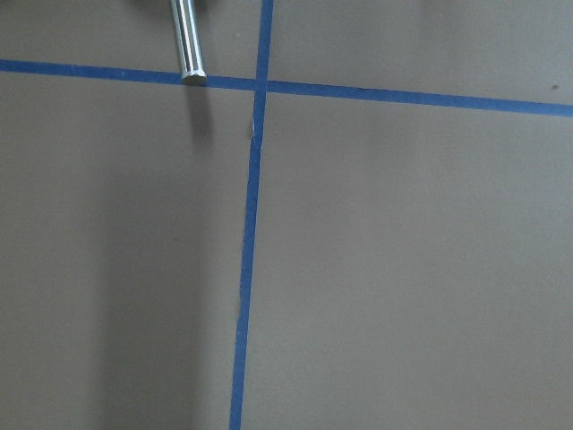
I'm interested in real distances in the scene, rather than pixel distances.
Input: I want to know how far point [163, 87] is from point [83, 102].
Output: 0.069 metres
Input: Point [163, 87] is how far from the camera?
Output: 0.355 metres
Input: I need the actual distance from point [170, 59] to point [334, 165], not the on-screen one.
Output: 0.167 metres
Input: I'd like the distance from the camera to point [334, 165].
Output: 0.360 metres
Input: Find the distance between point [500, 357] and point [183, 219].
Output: 0.306 metres
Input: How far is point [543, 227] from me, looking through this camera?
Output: 0.367 metres
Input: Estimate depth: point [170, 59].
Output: 0.355 metres
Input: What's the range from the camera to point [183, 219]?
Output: 0.357 metres
